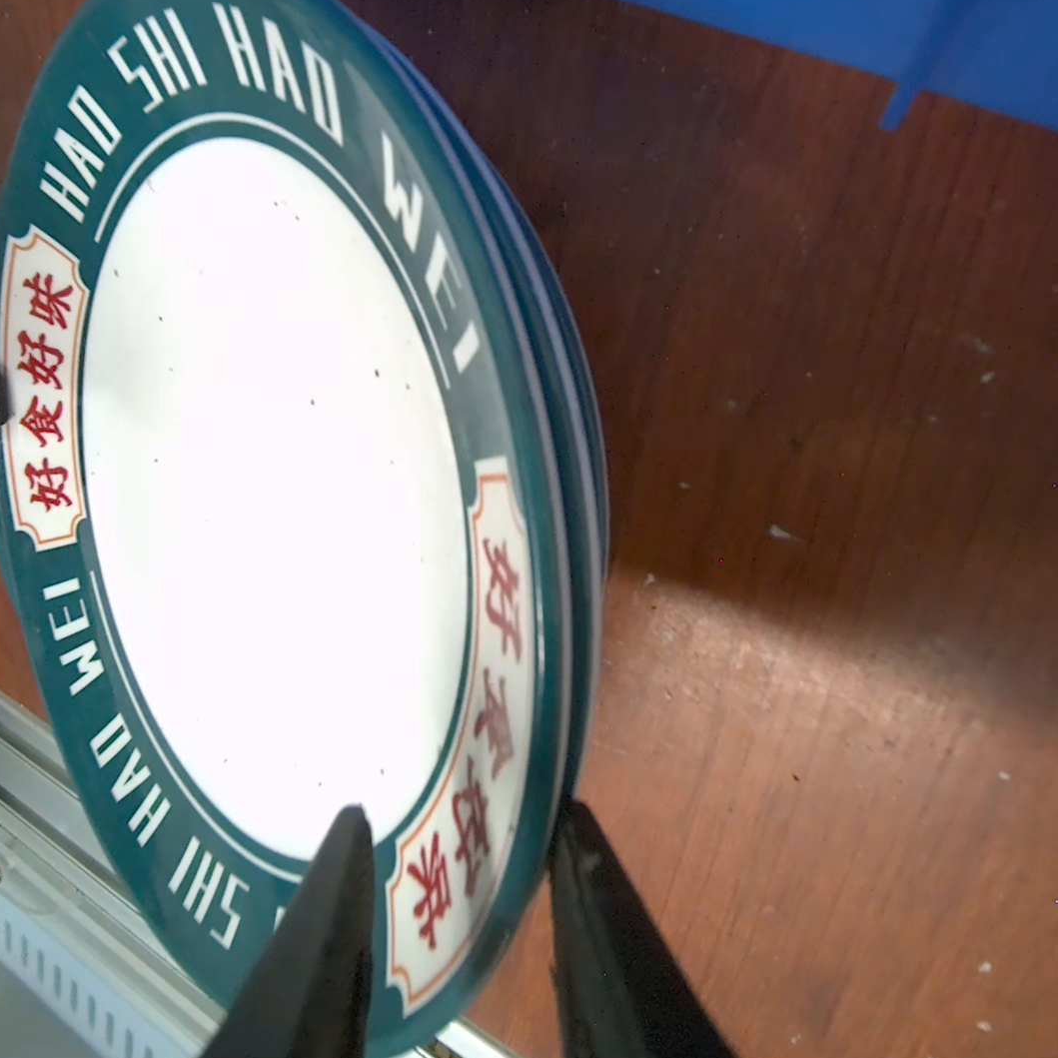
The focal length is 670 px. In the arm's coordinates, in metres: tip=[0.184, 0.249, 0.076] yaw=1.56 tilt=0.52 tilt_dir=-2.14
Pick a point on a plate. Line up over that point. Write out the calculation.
Plate: at (271, 467)
Spot straight below the gripper: (463, 828)
Offset right in the image ~ -0.069 m
Offset up in the image ~ 0.036 m
Image right, in the arm's axes = (cos(yaw), sin(yaw)) = (cos(1.56), sin(1.56)) = (0.011, 1.000)
Image up, in the arm's axes = (-sin(yaw), cos(yaw)) = (-1.000, 0.011)
Move = offset right * image right + offset up * image up = -0.069 * (0.011, 1.000) + 0.036 * (-1.000, 0.011) = (-0.037, -0.069) m
Target = tip + move = (0.184, 0.249) + (-0.037, -0.069) = (0.147, 0.180) m
Distance to move = sqrt((-0.037)**2 + (-0.069)**2) = 0.078 m
Lined up already (within 0.02 m)? 0.078 >= 0.02, so no
